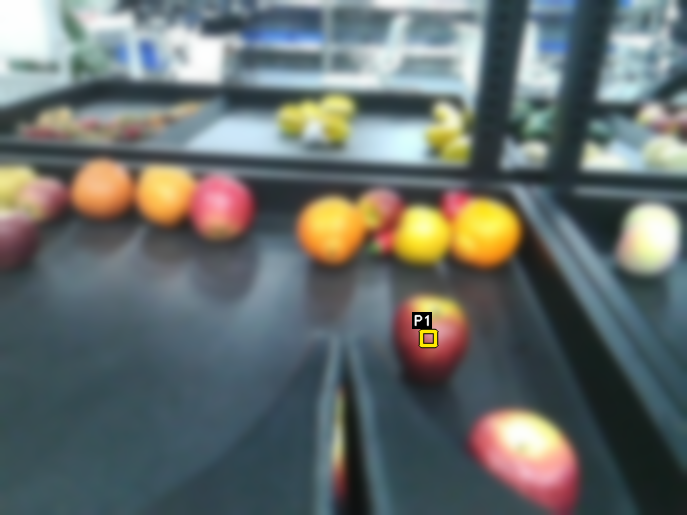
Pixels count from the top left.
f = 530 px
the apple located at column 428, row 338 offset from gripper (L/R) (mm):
right 82
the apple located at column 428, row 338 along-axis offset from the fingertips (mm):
325
